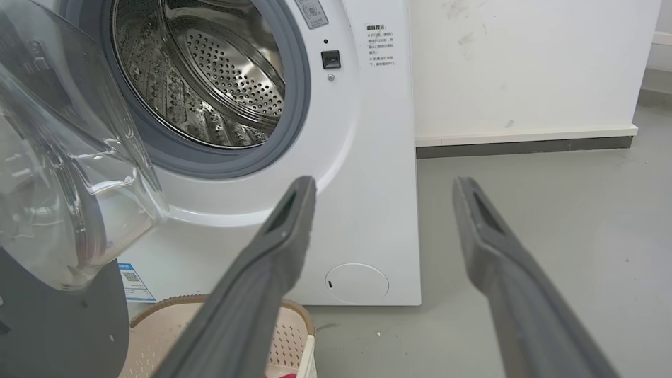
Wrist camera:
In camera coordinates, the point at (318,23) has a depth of 0.41 metres.
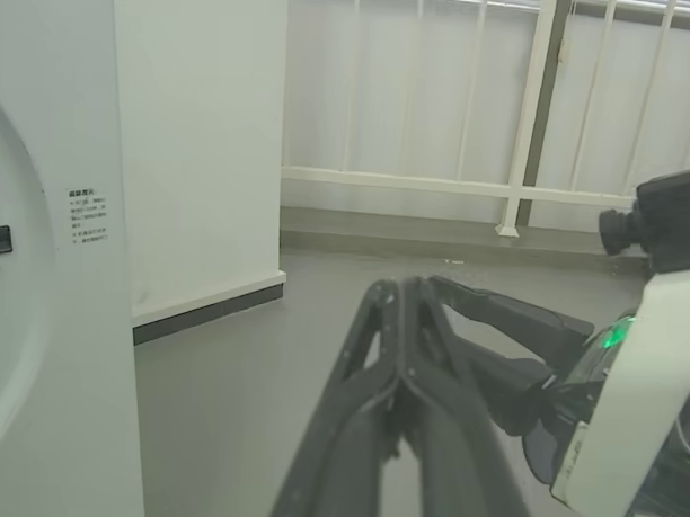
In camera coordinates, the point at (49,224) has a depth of 0.48 metres.
